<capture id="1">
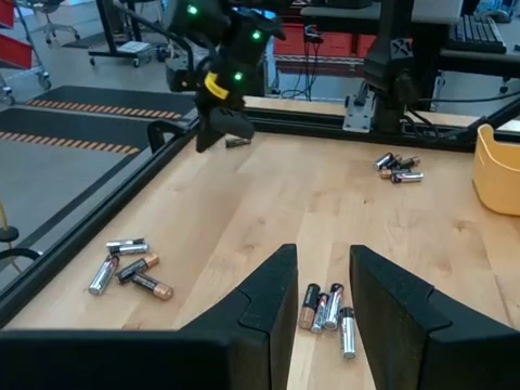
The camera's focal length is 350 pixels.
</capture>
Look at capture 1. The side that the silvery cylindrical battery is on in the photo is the left.
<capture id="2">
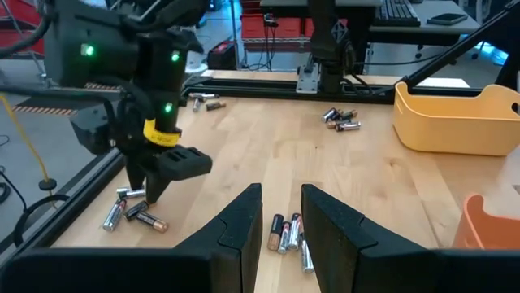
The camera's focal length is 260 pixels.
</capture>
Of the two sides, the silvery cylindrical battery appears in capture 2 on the left.
